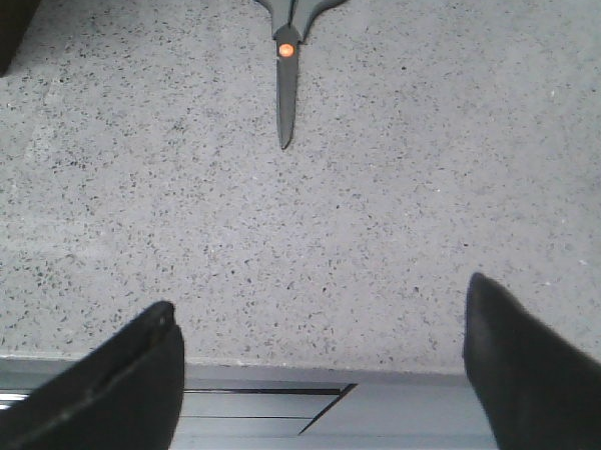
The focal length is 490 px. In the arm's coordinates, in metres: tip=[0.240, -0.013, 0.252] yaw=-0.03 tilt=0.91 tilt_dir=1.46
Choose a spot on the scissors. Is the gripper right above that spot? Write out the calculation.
Scissors: at (294, 5)
Spot straight below the gripper: (299, 420)
Offset right in the image ≈ -0.007 m
Offset up in the image ≈ 0.292 m
Image right, in the arm's axes = (cos(yaw), sin(yaw)) = (cos(-0.03), sin(-0.03)) = (1.000, -0.030)
Image up, in the arm's axes = (-sin(yaw), cos(yaw)) = (0.030, 1.000)
Move = offset right · image right + offset up · image up = -0.007 · (1.000, -0.030) + 0.292 · (0.030, 1.000) = (0.002, 0.292) m
New position = tip + move = (0.240, -0.013) + (0.002, 0.292) = (0.242, 0.279) m
Length of the move = √(0.002² + 0.292²) = 0.292 m
Lined up (within 0.02 m)? 0.292 ≥ 0.02, so no
